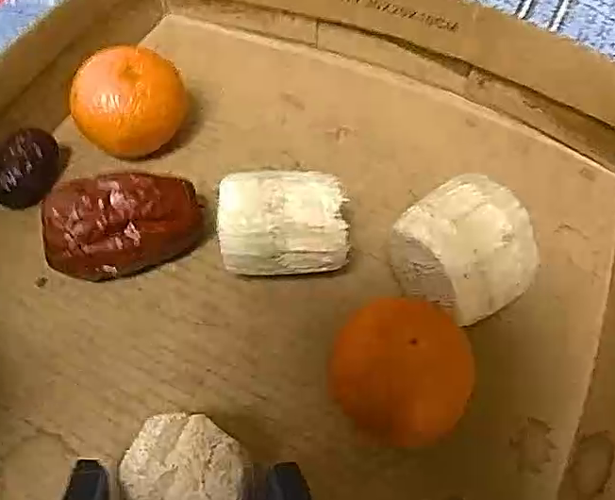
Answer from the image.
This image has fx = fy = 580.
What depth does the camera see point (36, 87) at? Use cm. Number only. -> 17.8
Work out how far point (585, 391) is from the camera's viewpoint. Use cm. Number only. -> 14.9
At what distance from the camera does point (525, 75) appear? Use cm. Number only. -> 18.3
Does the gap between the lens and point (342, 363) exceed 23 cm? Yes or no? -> no
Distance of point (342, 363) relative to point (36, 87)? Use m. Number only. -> 0.138
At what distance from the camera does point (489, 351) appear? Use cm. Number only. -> 15.2
